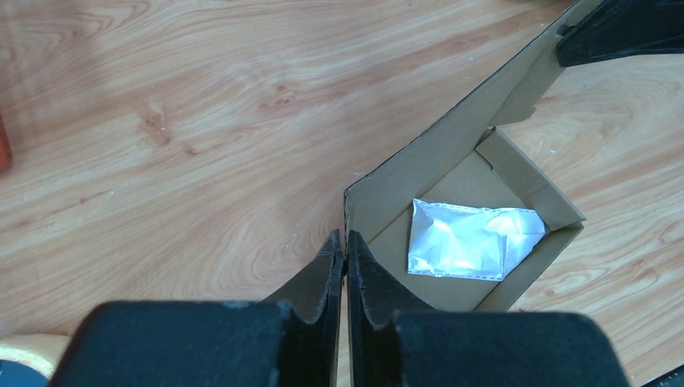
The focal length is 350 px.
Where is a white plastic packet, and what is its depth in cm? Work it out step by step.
Location: (471, 242)
Edge pixels: (410, 236), (532, 247)
Span in the image = √((532 − 410)² + (247 − 236)²) = 122 px
True span ≈ 8.2 cm
Depth = focal length × true span ÷ span in the image = 350 × 8.2 ÷ 122 = 23.5 cm
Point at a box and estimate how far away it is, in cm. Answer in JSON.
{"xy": [461, 165], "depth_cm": 24.3}
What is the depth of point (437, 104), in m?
0.26
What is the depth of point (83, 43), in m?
0.25
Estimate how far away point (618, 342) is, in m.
0.23
